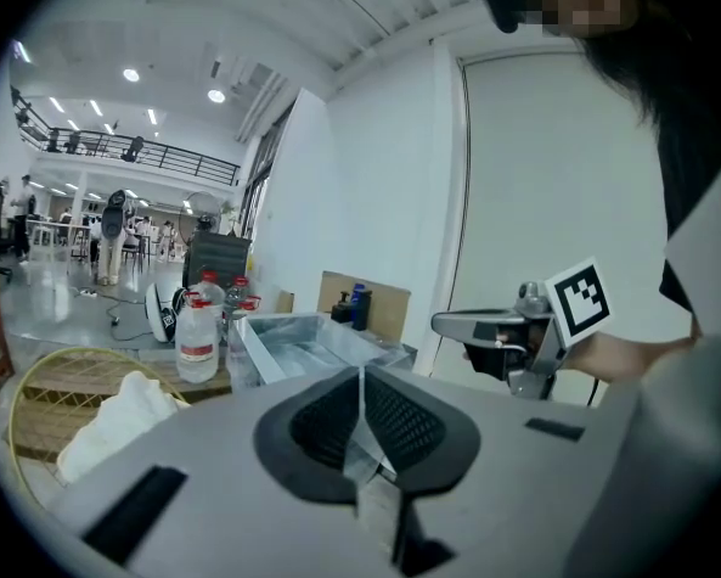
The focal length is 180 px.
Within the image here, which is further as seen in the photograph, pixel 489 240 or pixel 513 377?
pixel 489 240

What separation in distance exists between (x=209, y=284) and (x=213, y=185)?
5.81m

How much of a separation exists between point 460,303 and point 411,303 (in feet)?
0.73

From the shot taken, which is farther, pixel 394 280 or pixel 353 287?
pixel 353 287

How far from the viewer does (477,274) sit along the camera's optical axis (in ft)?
2.23

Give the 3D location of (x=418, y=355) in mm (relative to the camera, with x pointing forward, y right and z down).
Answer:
(672, 224, 260)

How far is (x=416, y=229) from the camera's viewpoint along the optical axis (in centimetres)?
69.9

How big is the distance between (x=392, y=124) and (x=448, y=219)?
0.69 meters

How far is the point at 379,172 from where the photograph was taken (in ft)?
2.77

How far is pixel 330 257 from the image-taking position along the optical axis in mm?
1091

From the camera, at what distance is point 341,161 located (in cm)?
107.8

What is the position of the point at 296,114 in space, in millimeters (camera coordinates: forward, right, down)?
(1876, -920, -2448)

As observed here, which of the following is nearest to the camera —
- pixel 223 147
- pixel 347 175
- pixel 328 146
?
pixel 347 175

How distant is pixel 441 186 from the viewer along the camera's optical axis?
2.023 ft

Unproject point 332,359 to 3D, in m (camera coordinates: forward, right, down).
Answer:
(0.746, -0.117, 0.299)

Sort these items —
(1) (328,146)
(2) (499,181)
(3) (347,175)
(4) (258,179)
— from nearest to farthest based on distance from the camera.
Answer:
(2) (499,181) < (3) (347,175) < (1) (328,146) < (4) (258,179)

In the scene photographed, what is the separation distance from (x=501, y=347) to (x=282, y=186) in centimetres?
225.9

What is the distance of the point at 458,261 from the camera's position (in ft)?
2.37

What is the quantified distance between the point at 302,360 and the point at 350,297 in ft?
1.26

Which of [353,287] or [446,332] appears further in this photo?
[353,287]

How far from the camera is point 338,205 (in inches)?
41.96

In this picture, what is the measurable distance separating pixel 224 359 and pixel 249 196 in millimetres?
4595

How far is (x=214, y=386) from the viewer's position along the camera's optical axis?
88.9 centimetres
